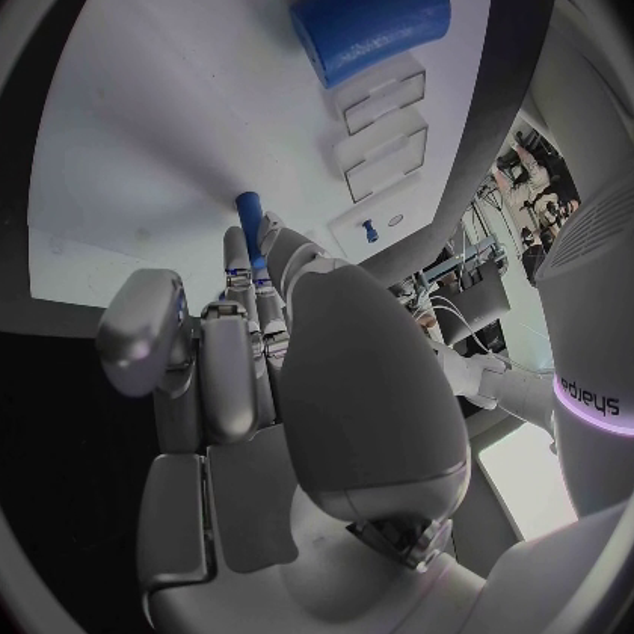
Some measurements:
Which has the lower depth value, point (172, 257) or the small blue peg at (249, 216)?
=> The small blue peg at (249, 216).
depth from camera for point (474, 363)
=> 41.7 cm.
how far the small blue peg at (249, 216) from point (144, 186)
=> 7.0 cm.
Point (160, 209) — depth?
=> 10.3 cm.
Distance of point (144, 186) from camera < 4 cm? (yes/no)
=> No.
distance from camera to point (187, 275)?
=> 18.0 cm.
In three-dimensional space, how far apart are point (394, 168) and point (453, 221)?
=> 34.1 cm.
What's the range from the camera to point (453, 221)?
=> 37.0 cm.
